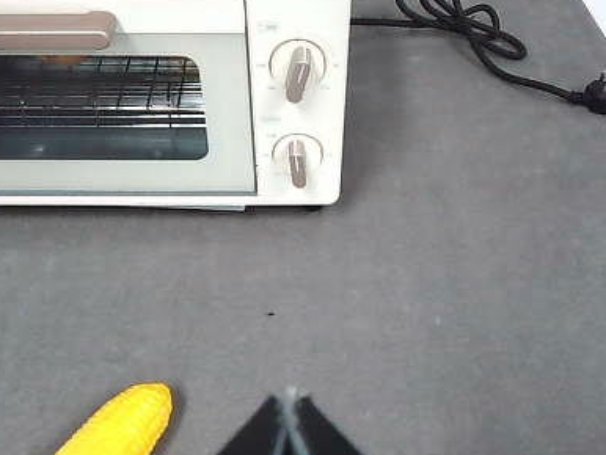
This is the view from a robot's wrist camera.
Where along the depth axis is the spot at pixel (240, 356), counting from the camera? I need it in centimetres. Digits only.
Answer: 48.9
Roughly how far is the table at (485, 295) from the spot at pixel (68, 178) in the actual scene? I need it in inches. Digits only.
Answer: 12.9
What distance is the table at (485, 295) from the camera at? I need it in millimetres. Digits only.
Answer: 531
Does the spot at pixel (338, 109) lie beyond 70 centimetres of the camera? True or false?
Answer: false
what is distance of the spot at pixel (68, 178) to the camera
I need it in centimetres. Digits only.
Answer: 54.3
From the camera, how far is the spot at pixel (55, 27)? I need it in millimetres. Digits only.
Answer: 428
